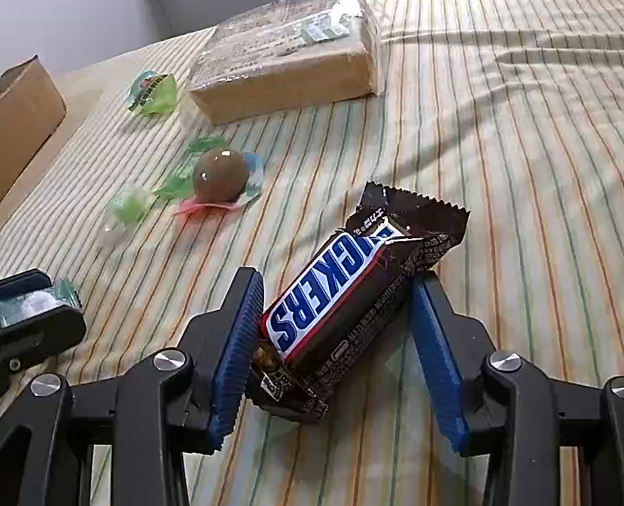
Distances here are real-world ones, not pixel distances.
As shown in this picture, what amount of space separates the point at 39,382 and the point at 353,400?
8.0cm

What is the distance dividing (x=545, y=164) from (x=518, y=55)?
0.088 m

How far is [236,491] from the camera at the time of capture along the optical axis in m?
0.105

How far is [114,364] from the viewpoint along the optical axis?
143mm

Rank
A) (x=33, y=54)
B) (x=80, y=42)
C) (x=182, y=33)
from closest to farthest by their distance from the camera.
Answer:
(x=33, y=54)
(x=80, y=42)
(x=182, y=33)

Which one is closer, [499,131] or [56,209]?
[499,131]

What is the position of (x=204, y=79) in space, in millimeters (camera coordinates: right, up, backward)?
(-60, 93, -211)

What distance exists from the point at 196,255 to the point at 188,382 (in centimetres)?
9.4

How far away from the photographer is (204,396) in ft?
0.250

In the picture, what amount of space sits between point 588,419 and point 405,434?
1.95 inches

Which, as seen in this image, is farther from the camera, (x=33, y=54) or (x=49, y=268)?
(x=33, y=54)

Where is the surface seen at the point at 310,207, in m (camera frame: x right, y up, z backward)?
(0.000, 0.018, -0.165)

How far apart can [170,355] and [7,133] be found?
0.979 feet

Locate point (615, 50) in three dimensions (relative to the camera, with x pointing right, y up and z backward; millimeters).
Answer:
(166, 102, -166)

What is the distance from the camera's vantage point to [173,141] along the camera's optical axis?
23.5 cm

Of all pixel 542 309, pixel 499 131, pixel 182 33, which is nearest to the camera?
pixel 542 309

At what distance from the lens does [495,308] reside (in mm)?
116

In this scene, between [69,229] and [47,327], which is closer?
[47,327]

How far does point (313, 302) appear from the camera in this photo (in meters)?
0.111

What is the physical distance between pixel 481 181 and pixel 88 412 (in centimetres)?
14.3

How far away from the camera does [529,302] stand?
11.3 cm

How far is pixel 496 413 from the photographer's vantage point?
70mm

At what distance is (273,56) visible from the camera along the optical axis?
20.3 centimetres
